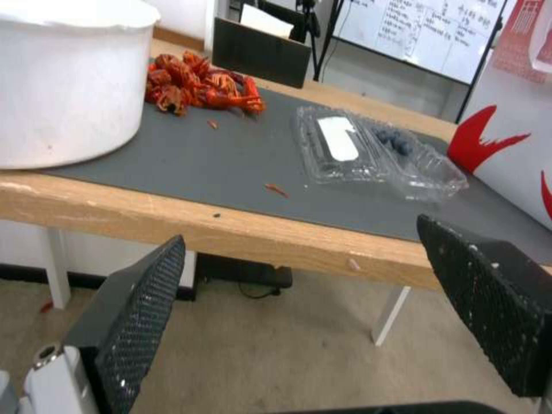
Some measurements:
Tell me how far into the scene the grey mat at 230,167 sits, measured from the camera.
30.4 centimeters.
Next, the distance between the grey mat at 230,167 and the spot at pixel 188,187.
6.1 centimeters.
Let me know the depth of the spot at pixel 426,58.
260.7 centimeters.
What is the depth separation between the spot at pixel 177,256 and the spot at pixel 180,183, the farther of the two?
14.5 centimeters.
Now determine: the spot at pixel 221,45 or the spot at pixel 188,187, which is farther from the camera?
The spot at pixel 221,45.
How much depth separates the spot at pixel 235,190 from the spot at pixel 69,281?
77.0 centimeters.
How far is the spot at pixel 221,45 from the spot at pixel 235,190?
45.0 centimeters.
